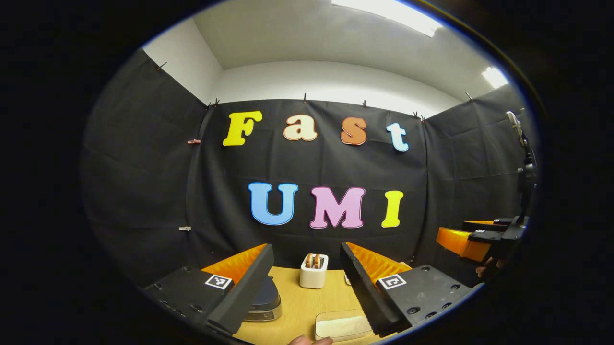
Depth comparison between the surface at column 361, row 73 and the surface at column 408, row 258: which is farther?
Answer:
My answer is the surface at column 361, row 73.
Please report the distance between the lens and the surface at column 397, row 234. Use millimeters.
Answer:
Looks like 920 mm.
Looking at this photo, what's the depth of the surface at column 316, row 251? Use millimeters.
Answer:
Somewhere near 910 mm.
